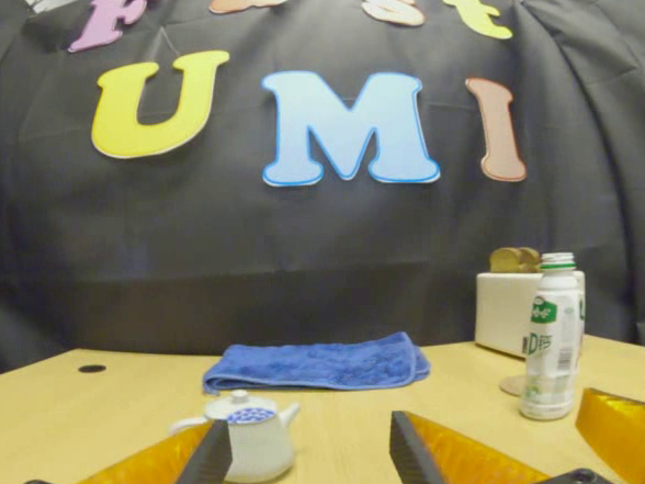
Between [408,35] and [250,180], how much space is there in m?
0.628

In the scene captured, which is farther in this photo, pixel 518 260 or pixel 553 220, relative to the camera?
pixel 553 220

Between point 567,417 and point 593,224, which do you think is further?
point 593,224

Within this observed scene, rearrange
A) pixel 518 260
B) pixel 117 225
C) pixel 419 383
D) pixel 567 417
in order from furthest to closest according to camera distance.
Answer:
pixel 117 225 > pixel 518 260 > pixel 419 383 > pixel 567 417

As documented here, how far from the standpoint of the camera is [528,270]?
1.851ft

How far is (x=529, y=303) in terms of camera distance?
50.6 centimetres

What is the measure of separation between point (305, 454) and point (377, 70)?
862 mm

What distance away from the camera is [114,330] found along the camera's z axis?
0.666 m

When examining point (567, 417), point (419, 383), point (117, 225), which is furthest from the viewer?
point (117, 225)

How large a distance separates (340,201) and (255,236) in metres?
0.189

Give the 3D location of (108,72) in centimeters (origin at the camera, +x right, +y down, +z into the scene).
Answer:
(-56.6, -54.3, 71.9)

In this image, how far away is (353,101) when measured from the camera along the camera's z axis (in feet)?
2.412

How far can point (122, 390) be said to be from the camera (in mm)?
436

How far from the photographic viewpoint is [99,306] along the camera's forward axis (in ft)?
2.151

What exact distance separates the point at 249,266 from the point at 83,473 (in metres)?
0.521

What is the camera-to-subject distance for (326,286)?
26.81 inches

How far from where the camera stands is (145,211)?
679 millimetres

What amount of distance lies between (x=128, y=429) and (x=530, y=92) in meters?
1.172

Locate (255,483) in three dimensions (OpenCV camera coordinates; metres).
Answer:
(-0.054, 0.229, 0.224)

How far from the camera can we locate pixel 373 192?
0.705 m

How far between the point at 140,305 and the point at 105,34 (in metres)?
0.941

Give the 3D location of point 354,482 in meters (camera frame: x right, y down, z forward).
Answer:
(0.031, 0.226, 0.227)
